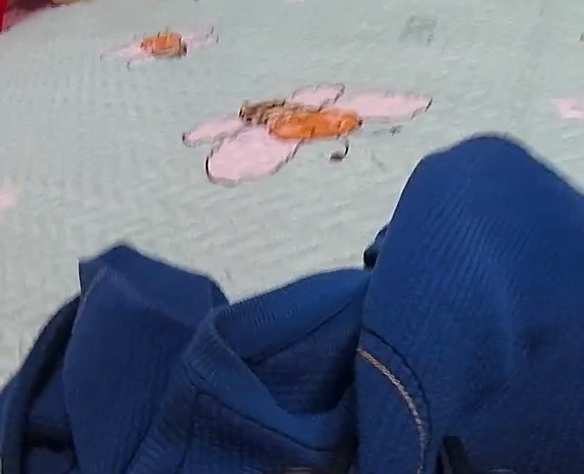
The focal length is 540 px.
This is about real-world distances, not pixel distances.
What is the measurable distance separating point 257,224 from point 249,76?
248mm

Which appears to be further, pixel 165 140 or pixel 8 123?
pixel 8 123

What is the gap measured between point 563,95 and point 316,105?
0.743 ft

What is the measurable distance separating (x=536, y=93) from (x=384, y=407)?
1.381ft

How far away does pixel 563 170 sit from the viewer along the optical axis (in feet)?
1.14

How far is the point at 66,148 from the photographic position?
44.7 centimetres

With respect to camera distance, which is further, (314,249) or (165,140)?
(165,140)

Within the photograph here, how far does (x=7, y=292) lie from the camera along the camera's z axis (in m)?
0.30

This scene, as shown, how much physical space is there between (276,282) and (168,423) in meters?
0.14

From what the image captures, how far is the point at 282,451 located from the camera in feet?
0.43

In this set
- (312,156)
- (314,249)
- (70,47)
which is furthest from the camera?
(70,47)

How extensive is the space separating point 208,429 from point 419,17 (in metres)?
0.65

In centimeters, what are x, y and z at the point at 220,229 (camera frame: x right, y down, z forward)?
(-4.2, -0.5, 32.4)

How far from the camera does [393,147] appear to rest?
1.249ft

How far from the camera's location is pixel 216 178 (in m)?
0.37

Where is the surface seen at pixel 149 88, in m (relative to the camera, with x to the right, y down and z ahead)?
(-0.147, -0.150, 0.528)

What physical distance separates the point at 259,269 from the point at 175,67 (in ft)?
1.19

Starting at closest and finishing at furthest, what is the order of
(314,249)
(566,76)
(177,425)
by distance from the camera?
(177,425), (314,249), (566,76)

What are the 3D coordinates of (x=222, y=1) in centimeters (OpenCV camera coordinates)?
(-12.3, -37.4, 81.2)

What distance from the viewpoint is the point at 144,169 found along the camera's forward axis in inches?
15.55

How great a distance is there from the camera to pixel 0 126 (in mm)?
520

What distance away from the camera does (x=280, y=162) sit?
37.6 cm

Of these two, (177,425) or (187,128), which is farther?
(187,128)
